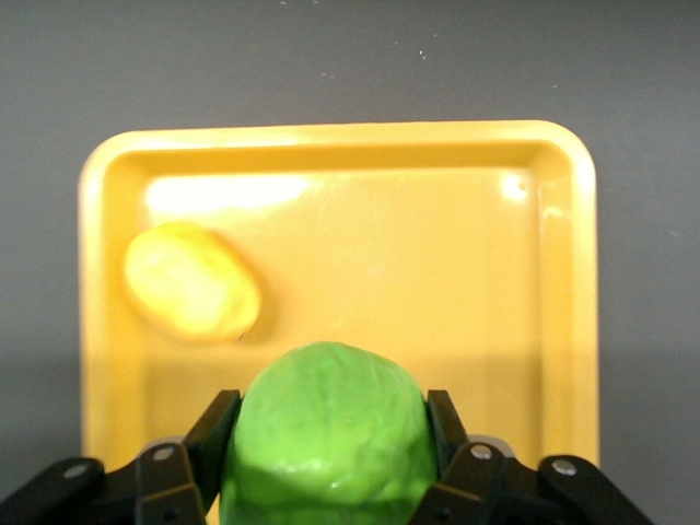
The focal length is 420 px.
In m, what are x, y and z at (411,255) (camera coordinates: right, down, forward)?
(0.042, -0.006, 0.301)

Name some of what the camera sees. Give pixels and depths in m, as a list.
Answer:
- apple (325, 439): 0.123 m

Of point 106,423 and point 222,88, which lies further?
point 222,88

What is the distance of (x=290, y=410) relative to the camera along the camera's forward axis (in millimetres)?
133

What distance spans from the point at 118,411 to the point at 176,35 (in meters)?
0.271

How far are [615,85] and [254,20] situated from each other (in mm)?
261

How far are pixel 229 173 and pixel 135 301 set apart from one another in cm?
10.9

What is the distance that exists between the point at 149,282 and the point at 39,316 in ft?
0.382

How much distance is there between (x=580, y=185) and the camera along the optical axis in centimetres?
27.2

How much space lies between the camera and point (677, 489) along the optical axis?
0.296 m

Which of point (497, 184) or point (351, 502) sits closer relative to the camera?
point (351, 502)

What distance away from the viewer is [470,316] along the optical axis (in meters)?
0.299

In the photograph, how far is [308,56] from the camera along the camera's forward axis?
0.303 meters

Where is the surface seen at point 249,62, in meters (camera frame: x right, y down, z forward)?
(-0.074, -0.146, 0.304)

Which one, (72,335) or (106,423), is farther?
(72,335)

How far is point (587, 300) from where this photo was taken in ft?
0.894

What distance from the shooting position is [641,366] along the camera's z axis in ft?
0.971

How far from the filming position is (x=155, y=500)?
0.288 feet
